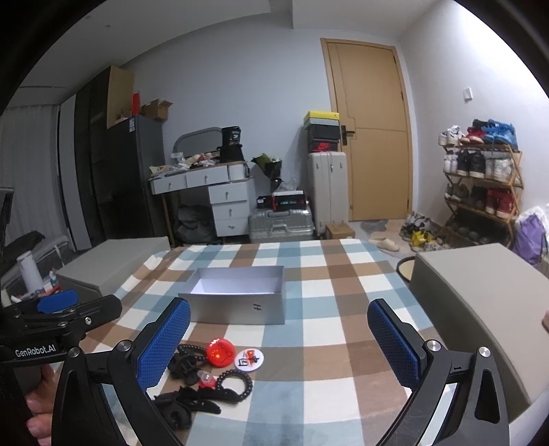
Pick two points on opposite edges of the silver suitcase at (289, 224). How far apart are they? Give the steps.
Physical size ≈ 46.9 cm
Edge pixels: (249, 226), (313, 223)
Size in the image = √((313 − 249)² + (226 − 223)²) = 64 px
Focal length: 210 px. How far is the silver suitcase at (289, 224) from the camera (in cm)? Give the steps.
Distance = focal length × physical size ÷ size in the image = 210 × 46.9 ÷ 64 = 153.9 cm
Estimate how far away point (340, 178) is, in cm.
158.1
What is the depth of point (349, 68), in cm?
161.3
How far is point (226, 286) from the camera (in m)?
0.42
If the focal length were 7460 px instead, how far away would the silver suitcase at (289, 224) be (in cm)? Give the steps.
Distance = focal length × physical size ÷ size in the image = 7460 × 46.9 ÷ 64 = 5466.8 cm
